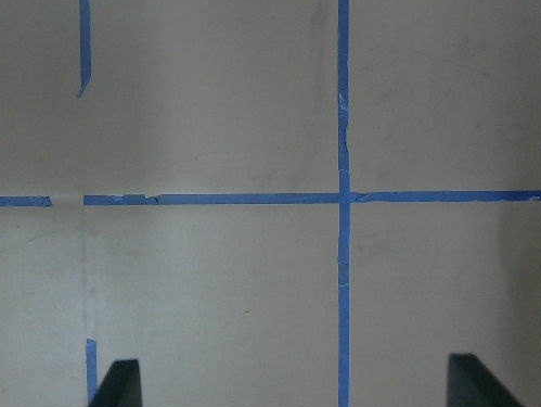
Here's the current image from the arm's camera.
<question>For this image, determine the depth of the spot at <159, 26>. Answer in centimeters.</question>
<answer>about 46 cm</answer>
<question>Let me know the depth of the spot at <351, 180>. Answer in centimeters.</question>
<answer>about 48 cm</answer>
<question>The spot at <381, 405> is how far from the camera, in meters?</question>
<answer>about 0.50 m</answer>
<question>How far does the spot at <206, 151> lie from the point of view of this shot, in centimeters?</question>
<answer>about 47 cm</answer>
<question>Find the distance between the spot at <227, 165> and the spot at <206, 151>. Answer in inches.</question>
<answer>about 1 in</answer>
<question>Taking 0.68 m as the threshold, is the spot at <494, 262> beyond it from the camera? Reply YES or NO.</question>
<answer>NO</answer>
